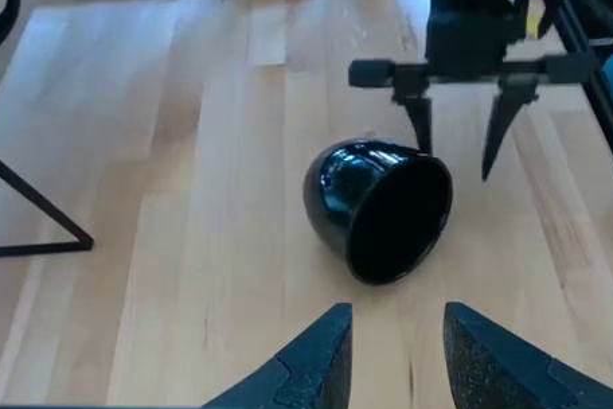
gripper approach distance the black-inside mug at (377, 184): 199 mm
